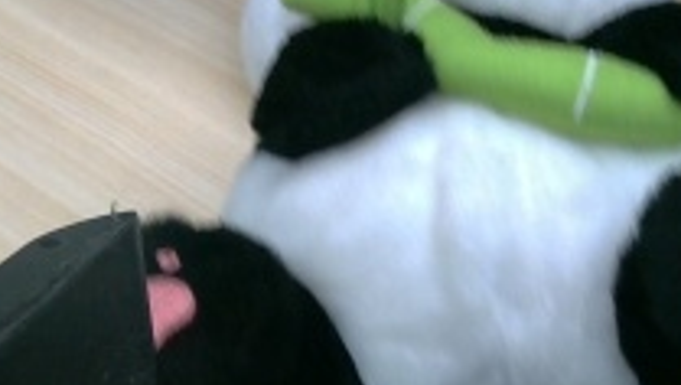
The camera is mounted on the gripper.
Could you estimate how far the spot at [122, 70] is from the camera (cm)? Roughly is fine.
30 centimetres

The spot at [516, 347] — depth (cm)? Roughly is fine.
12 centimetres

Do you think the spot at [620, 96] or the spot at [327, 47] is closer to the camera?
The spot at [620, 96]

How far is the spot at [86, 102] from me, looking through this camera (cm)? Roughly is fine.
29 centimetres

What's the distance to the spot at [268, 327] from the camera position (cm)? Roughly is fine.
12 centimetres

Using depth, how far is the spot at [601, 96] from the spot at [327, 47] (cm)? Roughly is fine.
6 centimetres

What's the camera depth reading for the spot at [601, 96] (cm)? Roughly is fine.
14 centimetres

